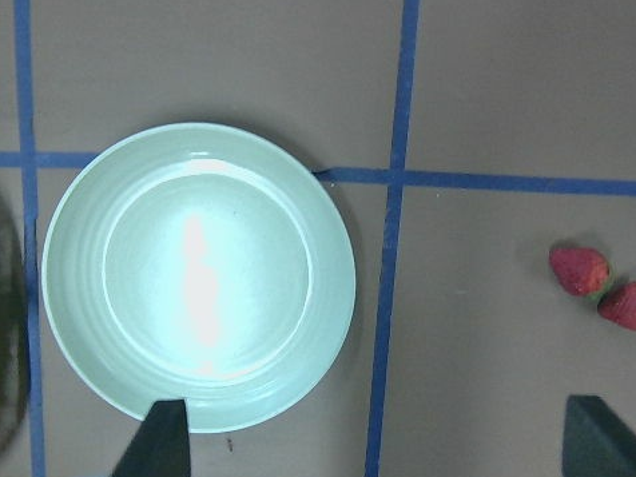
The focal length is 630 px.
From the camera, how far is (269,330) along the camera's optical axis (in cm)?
41.7

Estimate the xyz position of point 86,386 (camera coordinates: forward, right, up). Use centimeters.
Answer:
(43.6, -16.2, -10.4)

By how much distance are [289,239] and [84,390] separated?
0.18 m

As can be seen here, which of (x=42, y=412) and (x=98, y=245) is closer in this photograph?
(x=98, y=245)

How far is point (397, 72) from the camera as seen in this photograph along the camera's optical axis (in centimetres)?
39.3

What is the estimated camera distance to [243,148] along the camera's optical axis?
383 millimetres

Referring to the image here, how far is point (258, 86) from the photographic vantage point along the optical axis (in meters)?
0.40

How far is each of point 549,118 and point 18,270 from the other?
362mm

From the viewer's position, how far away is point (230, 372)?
1.384 feet

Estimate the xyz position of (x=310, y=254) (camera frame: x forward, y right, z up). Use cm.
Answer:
(40.5, -0.5, -1.0)

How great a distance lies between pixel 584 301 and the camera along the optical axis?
1.369 feet

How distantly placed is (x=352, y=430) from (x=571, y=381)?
0.513ft

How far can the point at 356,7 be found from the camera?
1.271ft

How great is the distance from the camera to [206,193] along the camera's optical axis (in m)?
0.40

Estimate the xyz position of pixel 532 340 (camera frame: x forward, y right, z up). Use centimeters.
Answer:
(42.3, 14.7, -7.0)

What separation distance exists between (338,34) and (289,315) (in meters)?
0.18

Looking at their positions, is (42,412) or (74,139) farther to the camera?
(42,412)

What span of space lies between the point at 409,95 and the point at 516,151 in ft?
0.26

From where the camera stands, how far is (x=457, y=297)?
0.42 meters

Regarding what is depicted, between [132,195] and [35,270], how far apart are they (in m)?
0.09
